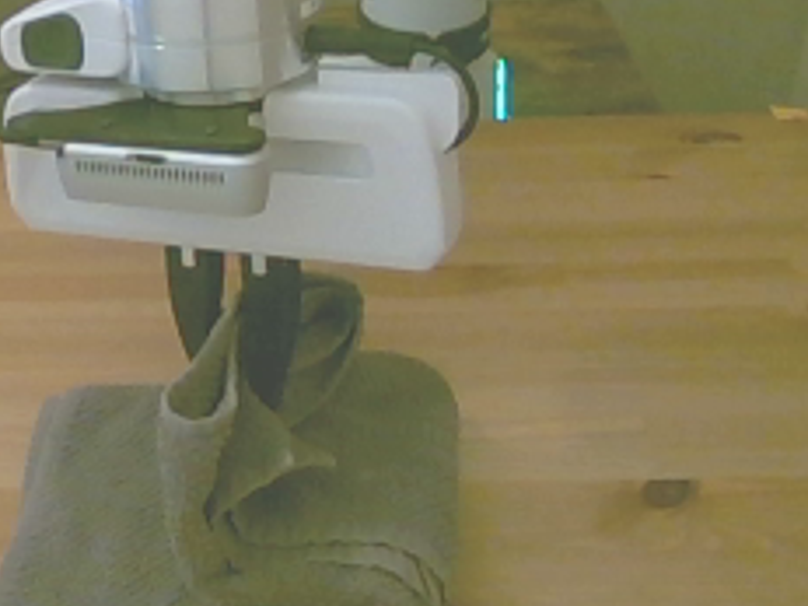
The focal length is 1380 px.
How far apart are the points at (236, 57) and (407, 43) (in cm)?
6.7
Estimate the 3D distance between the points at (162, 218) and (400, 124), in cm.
11.8
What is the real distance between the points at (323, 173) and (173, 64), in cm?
7.6
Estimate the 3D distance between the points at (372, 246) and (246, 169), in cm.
6.1
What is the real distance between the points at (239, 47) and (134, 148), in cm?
8.2
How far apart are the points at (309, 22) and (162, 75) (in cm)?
6.4
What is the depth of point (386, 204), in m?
0.550
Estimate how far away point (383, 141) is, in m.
0.540
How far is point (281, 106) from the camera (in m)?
0.551
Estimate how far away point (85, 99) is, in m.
0.573
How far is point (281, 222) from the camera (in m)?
0.572
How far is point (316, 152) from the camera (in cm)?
55.6
